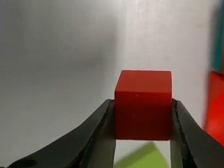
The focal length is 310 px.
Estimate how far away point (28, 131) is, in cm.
22.8
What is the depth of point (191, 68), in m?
0.243
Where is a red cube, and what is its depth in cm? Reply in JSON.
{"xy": [142, 98], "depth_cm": 13.3}
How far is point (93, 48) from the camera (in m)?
0.218
